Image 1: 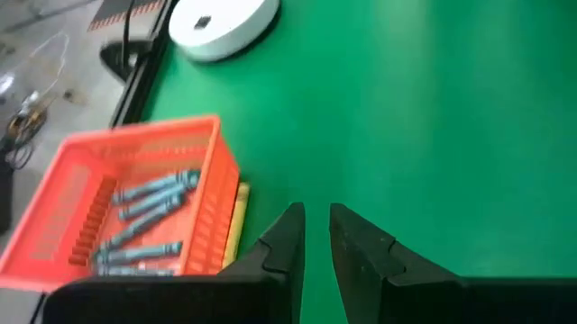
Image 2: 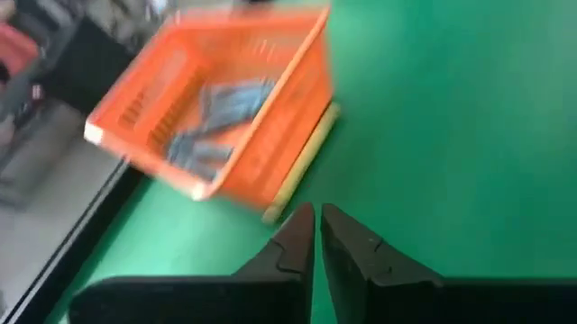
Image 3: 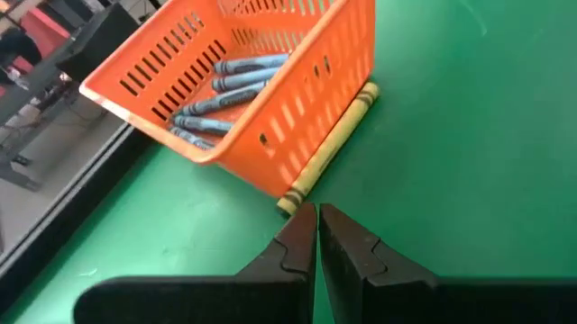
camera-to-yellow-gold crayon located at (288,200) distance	0.127 metres.
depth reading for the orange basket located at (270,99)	0.093 metres.
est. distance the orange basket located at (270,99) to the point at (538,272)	0.096 metres.
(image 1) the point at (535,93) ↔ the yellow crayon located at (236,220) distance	0.211 metres.
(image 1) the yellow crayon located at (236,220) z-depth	0.205 metres.
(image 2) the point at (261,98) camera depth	0.208 metres.
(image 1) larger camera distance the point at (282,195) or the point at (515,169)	The point at (282,195).
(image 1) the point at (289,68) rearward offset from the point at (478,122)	0.082 metres.
